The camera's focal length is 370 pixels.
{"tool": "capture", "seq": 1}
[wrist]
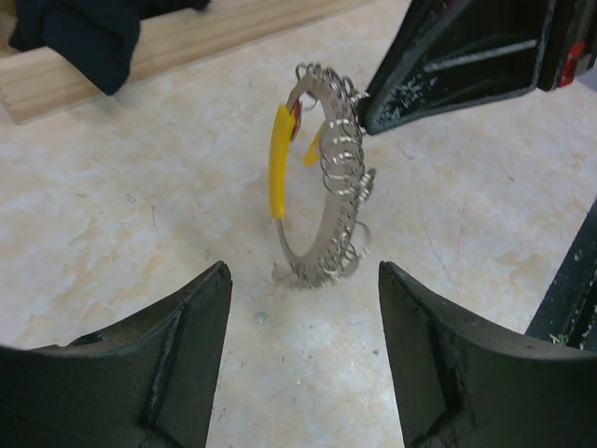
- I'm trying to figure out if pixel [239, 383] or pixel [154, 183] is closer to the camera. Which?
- pixel [239, 383]
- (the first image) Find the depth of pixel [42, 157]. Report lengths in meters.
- 0.302 m
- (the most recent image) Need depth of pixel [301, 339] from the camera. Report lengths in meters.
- 0.267 m
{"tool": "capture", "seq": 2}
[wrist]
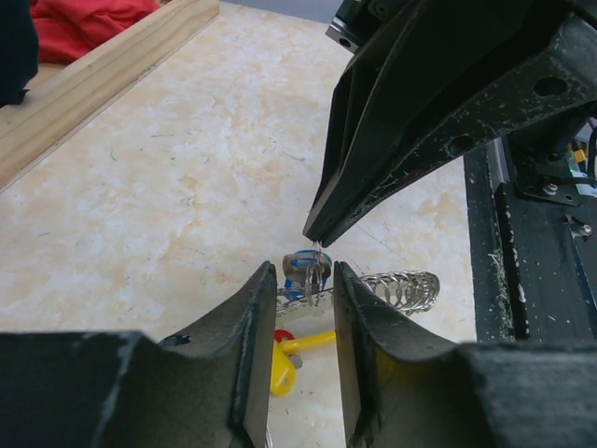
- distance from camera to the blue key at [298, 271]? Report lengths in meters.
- 0.172 m
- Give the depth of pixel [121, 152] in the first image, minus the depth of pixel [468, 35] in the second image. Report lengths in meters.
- 0.226 m
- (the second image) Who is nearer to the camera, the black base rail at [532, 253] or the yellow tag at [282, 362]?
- the yellow tag
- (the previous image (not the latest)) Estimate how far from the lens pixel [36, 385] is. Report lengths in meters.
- 0.047 m
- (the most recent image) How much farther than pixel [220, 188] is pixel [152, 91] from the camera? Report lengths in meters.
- 0.085 m
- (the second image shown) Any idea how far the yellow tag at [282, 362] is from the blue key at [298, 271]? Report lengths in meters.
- 0.094 m
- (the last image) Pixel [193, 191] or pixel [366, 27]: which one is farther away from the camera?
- pixel [193, 191]
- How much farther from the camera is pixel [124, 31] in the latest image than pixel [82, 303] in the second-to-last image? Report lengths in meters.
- 0.167 m
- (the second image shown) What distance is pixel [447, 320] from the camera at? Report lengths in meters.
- 0.290 m
